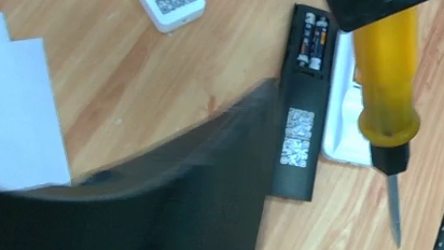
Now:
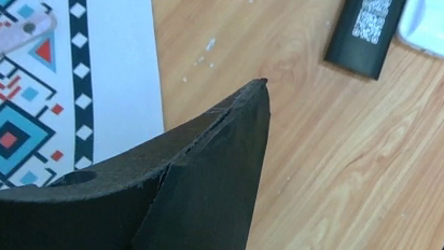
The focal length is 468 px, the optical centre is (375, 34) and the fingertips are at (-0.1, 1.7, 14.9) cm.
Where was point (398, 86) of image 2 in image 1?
[331, 201]
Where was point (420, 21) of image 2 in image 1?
[342, 135]
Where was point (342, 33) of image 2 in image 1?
[271, 164]
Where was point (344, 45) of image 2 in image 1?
[275, 175]
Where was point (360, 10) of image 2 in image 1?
[284, 138]
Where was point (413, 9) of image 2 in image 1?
[334, 125]
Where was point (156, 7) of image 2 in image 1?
[76, 174]
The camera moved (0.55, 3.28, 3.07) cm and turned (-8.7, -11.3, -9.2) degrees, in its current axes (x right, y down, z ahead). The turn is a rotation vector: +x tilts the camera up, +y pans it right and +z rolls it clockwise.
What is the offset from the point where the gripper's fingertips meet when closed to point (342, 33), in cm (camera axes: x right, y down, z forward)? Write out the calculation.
Same point in image 1: (271, 164)
Lens distortion: small
Without the rotation = (271, 164) rotated by (8.7, 11.3, 9.2) degrees = (354, 78)
Parallax in y = 78 - 33 = 45 px
Pixels from centre = 78 - 34 = 44 px
Depth = (focal length × move down - pixels from centre × move ahead) / parallax = (468 × 3.28 - 44 × 3.07) / 45 = (1535.04 - 135.08) / 45 = 1399.96 / 45 = 31.1 cm
Right of the camera = (x - centre x) × depth / focal length = (342 - 375) × 31.1 / 468 = -2.2 cm
Down from the camera = (y - centre y) × depth / focal length = (33 - 34) × 31.1 / 468 = -0.1 cm
Offset = (right, down, depth) - fingertips = (-2.2, -0.1, 31.1) - (-0.1, 1.7, 14.9) = (-2.1, -1.8, 16.2) cm
Between the fingers? no
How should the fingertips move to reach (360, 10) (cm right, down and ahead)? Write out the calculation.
Same point in image 1: (284, 138)
Lens distortion: small
Without the rotation = (284, 138) rotated by (8.7, 11.3, 9.2) degrees = (369, 56)
Parallax in y = 56 - 10 = 46 px
Pixels from centre = 56 - 34 = 22 px
Depth = (focal length × move down - pixels from centre × move ahead) / parallax = (468 × 3.28 - 22 × 3.07) / 46 = (1535.04 - 67.54) / 46 = 1467.5 / 46 = 31.9 cm
Right of the camera = (x - centre x) × depth / focal length = (360 - 375) × 31.9 / 468 = -1.0 cm
Down from the camera = (y - centre y) × depth / focal length = (10 - 34) × 31.9 / 468 = -1.6 cm
Offset = (right, down, depth) - fingertips = (-1.0, -1.6, 31.9) - (-0.1, 1.7, 14.9) = (-0.9, -3.3, 17.0) cm
Between the fingers? no
